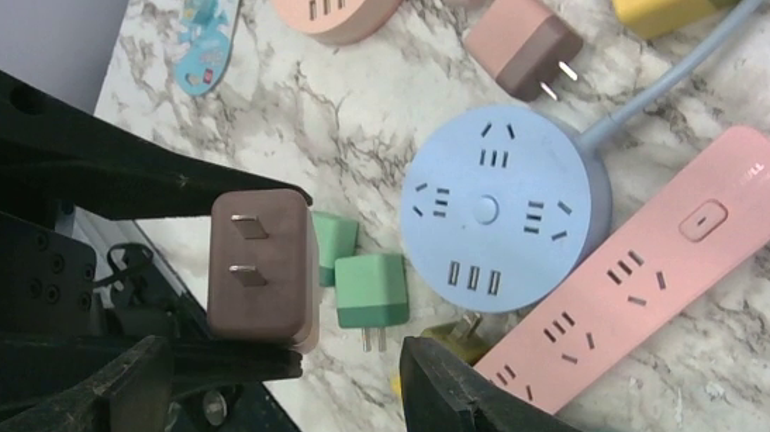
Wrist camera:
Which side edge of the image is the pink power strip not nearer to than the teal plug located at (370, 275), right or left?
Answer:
left
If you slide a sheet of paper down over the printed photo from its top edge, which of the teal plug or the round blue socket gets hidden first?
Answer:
the round blue socket
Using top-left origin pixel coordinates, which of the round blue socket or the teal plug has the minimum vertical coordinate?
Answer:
the round blue socket
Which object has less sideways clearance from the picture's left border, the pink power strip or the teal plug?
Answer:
the teal plug
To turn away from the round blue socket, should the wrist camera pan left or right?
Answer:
left
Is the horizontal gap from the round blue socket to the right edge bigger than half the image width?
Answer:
no
